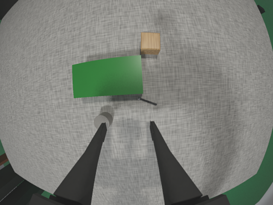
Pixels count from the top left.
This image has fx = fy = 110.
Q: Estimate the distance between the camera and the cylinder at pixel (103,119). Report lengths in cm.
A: 16.8 centimetres
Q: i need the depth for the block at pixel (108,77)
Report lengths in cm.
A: 14.3 centimetres
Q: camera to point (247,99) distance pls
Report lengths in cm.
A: 17.3 centimetres
